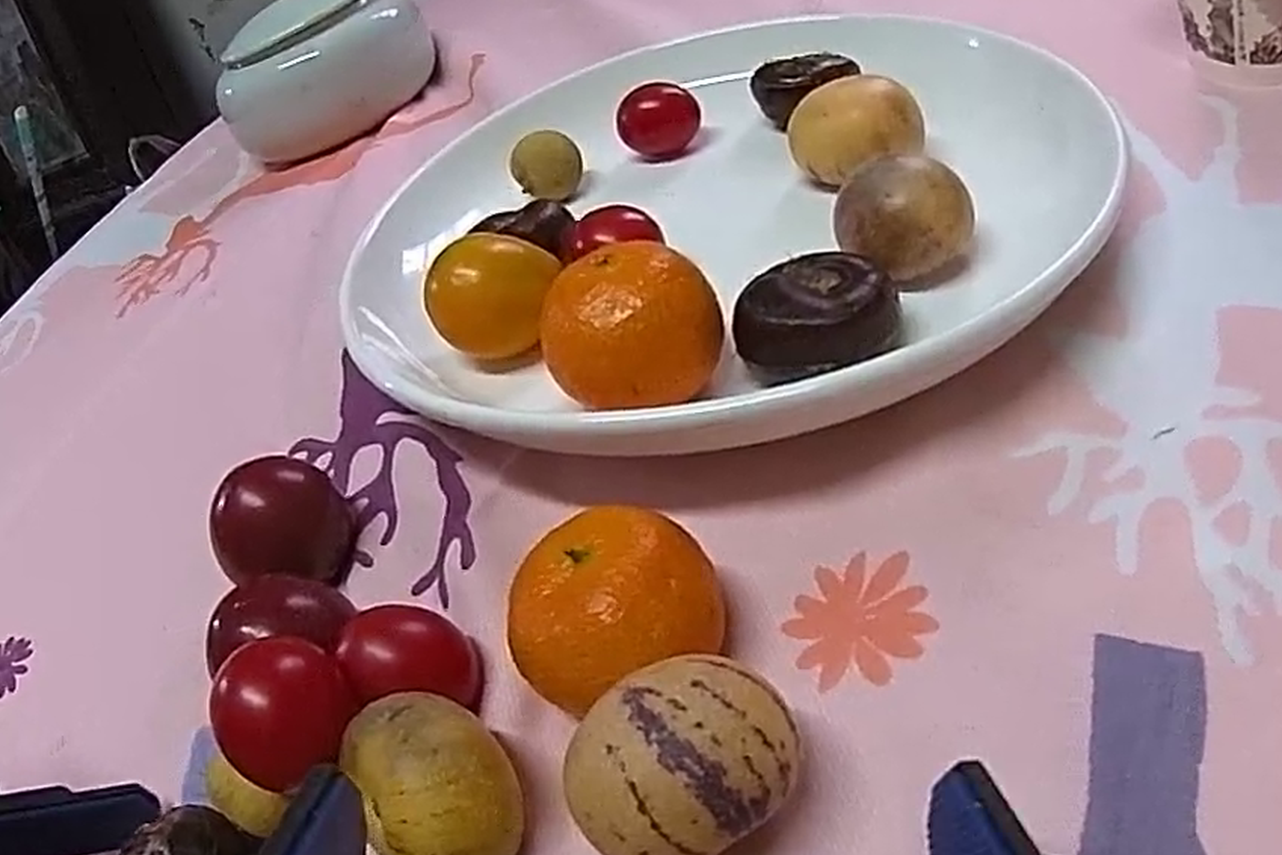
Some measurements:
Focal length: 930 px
Scanning the photo from its left edge to its right, does the centre come after or before the white plate located at 1029,133?
A: after
B: before
B: before
Sweeping your gaze down the frame from its upper edge, which would you notice first, the tomato located at 283,707 or the speckled fruit located at 903,209?
A: the tomato
B: the speckled fruit
B: the speckled fruit
Moving sideways, through which edge could the white plate located at 1029,133 leave the frame only after the longer trip: right or left?
A: right
B: left
B: left
Suppose the tan round fruit located at 684,754 got nudged directly toward the speckled fruit located at 903,209. Would it move to the left or right in the image?
A: right
B: left
A: right
Would a gripper entering from the left border of the photo reach the speckled fruit located at 903,209 sooner than one entering from the right border?
A: no
B: yes
A: no
Suppose a cable pulls the speckled fruit located at 903,209 and the tan round fruit located at 684,754 toward the lens at the same speed. Does the tan round fruit located at 684,754 arrive first?
A: yes
B: no
A: yes
